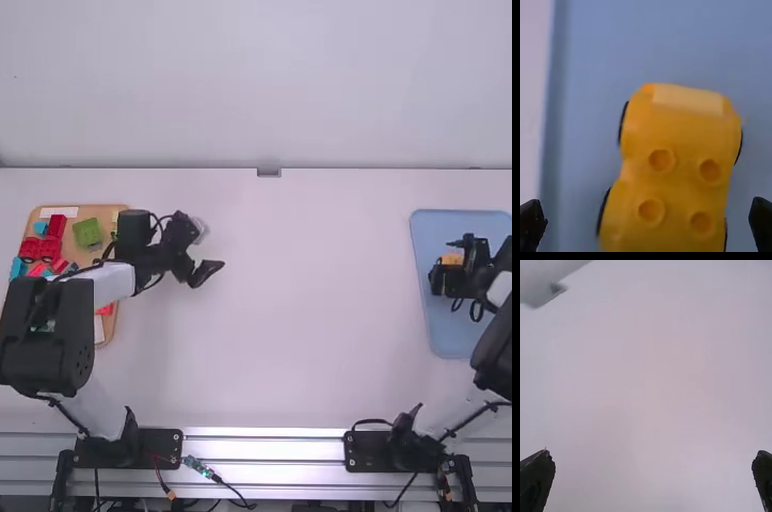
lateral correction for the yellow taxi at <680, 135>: Right
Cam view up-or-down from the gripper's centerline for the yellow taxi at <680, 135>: Up
